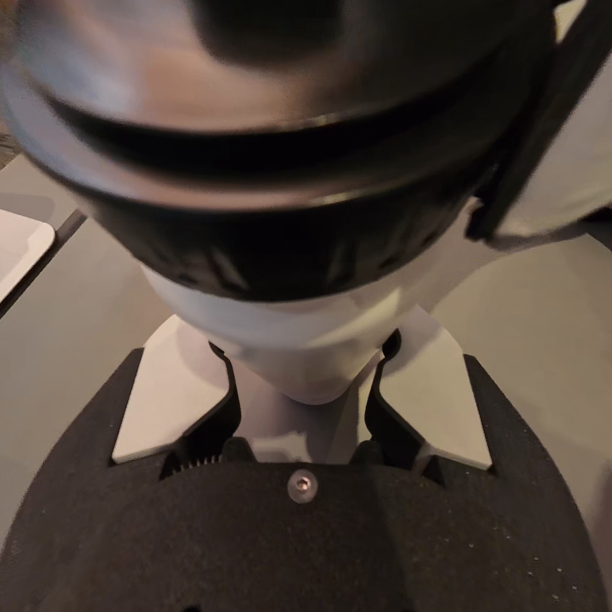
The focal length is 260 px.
Prompt: whats closer to the camera the surface at (x=443, y=506) or the surface at (x=14, y=363)
Response: the surface at (x=443, y=506)

Prompt: How far apart are the surface at (x=450, y=206) and the surface at (x=344, y=341) in real space, point to point (cm)?
Response: 3.5cm

Prompt: Is it the case that the surface at (x=344, y=341) is closer to the camera than the surface at (x=351, y=33)? Reply YES or NO.
Response: NO

Prompt: What distance is the surface at (x=450, y=206) from the camera at (cm)?
Response: 3.8cm

